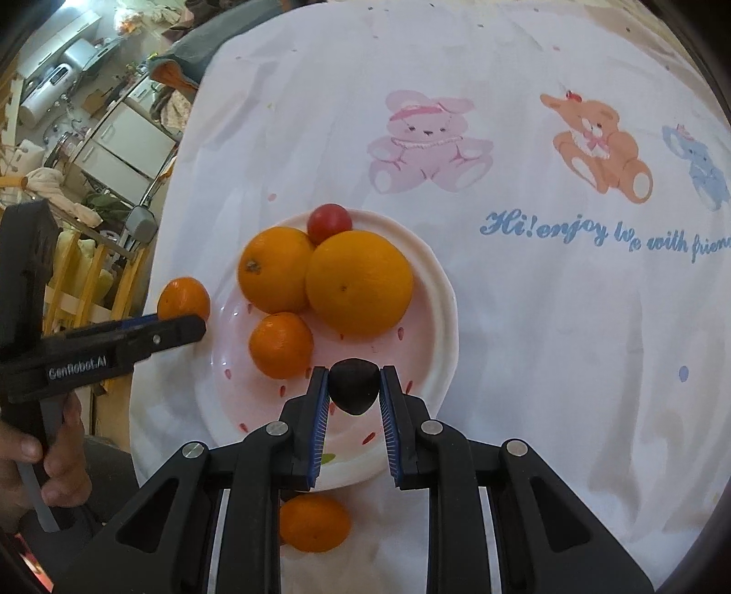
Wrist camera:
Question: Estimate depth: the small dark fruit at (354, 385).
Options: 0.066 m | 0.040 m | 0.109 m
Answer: 0.109 m

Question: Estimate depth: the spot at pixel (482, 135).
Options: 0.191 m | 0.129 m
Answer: 0.191 m

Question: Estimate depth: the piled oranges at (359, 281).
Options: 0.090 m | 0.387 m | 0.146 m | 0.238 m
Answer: 0.146 m

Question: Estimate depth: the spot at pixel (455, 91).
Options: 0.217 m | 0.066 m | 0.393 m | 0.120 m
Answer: 0.217 m

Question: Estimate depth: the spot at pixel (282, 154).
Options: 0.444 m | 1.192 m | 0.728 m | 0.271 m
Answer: 0.271 m

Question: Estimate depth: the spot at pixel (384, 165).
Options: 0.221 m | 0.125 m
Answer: 0.221 m

